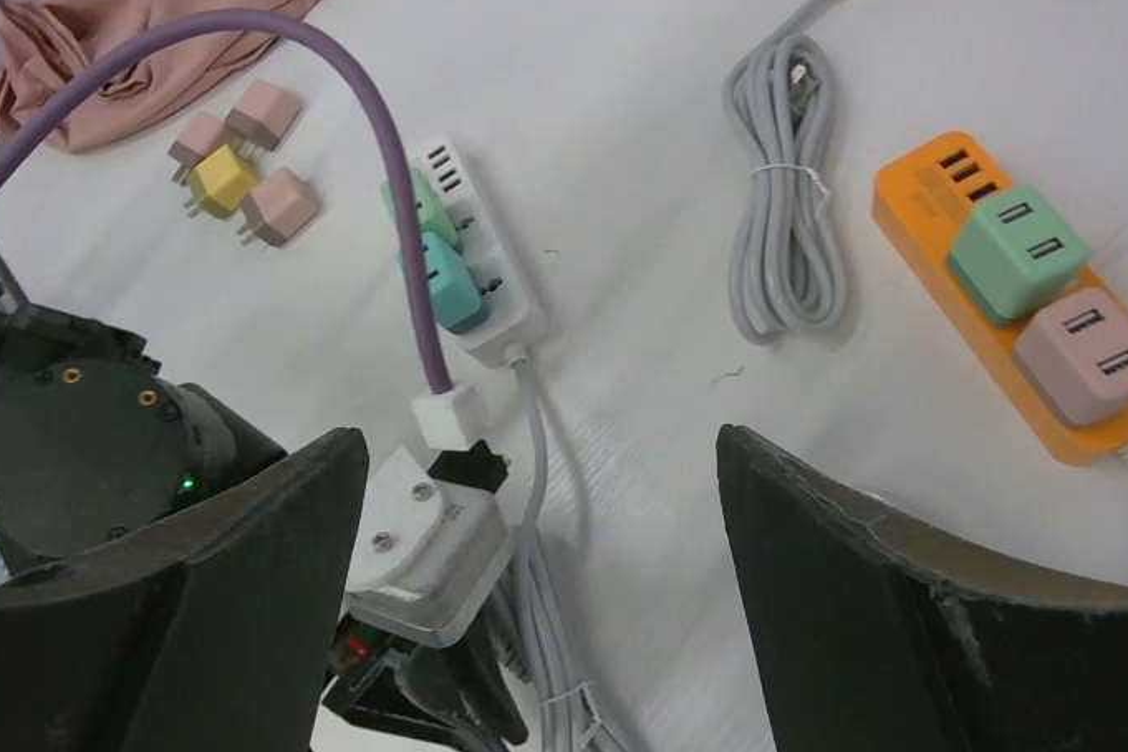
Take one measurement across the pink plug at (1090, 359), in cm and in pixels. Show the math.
Physical size ≈ 4.2 cm
Edge pixels: (1048, 306), (1127, 406)
Size in pixels = √((1127 − 1048)² + (406 − 306)²) = 127 px
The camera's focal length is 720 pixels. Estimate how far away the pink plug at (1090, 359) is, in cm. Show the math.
Distance from the camera = focal length × physical size ÷ size in pixels = 720 × 4.2 ÷ 127 = 23.8 cm
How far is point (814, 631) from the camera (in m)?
0.096
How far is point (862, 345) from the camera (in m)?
0.357
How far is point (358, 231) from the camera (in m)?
0.511
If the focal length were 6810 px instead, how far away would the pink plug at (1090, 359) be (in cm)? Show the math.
Distance from the camera = focal length × physical size ÷ size in pixels = 6810 × 4.2 ÷ 127 = 225.2 cm
